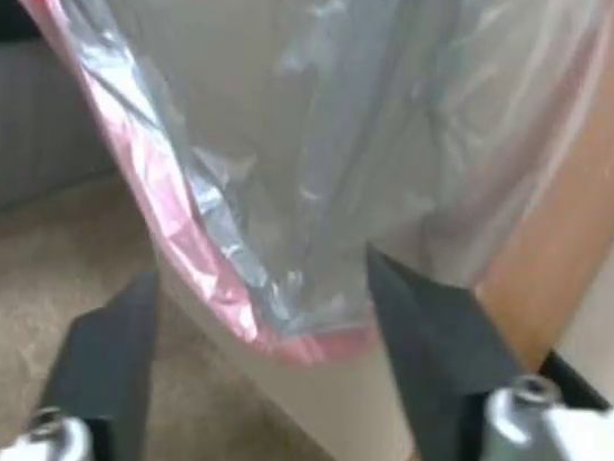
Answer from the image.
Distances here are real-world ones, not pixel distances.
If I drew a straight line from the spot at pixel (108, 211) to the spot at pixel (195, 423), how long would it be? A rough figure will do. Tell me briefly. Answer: Roughly 11 inches.
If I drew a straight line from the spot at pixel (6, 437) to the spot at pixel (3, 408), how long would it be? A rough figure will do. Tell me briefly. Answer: Roughly 1 inch.
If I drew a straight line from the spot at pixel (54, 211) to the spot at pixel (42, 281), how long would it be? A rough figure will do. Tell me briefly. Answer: Roughly 4 inches.
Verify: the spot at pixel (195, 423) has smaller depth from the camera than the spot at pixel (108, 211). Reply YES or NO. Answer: YES
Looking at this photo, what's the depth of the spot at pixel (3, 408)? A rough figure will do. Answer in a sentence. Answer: The depth is 20 inches.
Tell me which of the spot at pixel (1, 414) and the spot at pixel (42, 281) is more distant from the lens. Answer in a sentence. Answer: It would be the spot at pixel (42, 281).
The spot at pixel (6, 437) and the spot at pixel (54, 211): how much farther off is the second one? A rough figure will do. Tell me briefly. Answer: By about 9 inches.
